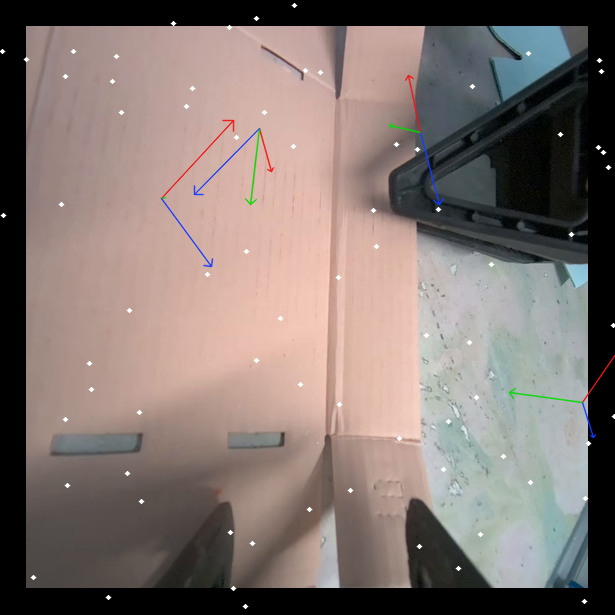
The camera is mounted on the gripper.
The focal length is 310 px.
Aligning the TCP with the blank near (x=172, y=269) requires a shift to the left.
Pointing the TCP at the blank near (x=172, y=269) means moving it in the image up.
